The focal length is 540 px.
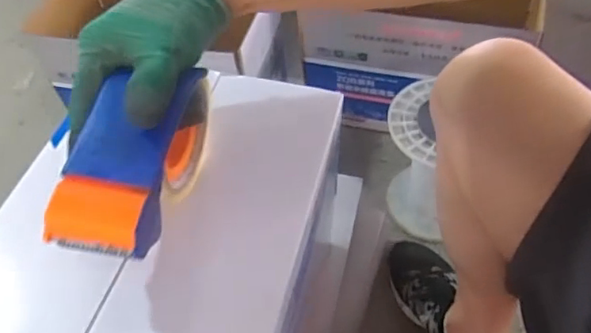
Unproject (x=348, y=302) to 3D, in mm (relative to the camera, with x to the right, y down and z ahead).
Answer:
(72, 186, 735)

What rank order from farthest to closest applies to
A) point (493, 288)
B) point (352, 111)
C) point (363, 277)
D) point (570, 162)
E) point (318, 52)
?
1. point (352, 111)
2. point (318, 52)
3. point (363, 277)
4. point (493, 288)
5. point (570, 162)

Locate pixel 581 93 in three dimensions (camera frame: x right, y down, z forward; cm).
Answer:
(25.1, -6.4, 47.1)

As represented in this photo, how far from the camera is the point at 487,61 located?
499mm

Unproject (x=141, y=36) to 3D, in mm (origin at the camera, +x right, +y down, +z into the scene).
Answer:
(-101, -85, 351)

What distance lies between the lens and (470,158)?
49.6 cm

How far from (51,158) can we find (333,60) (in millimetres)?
628

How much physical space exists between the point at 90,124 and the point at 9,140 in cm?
97.9

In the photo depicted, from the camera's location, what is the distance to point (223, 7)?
0.388 metres

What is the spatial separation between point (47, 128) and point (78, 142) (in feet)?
3.226

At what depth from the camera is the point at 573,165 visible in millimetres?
462

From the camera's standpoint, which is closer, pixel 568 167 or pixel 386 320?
pixel 568 167

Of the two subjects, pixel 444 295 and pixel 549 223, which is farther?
pixel 444 295

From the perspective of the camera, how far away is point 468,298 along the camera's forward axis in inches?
24.69

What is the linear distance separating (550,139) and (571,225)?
7.8 cm

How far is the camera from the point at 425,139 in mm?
798

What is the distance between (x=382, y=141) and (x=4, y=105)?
852mm

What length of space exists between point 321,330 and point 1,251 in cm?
37.3

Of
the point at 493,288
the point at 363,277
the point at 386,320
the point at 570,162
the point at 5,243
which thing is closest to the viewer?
the point at 5,243

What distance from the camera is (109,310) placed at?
1.255 ft

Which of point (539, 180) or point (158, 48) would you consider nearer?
point (158, 48)

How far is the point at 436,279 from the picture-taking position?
81.6 centimetres

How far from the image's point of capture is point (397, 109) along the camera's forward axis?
0.842 meters
